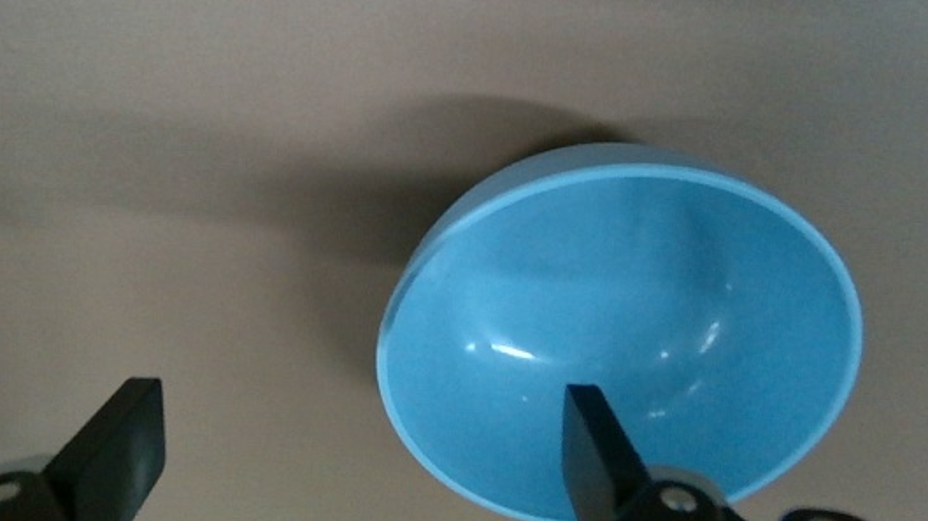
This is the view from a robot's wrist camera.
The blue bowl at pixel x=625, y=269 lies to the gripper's right.
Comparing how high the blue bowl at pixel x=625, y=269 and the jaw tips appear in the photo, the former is higher.
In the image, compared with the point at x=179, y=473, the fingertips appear higher.
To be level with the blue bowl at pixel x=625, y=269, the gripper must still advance 7.7 cm.
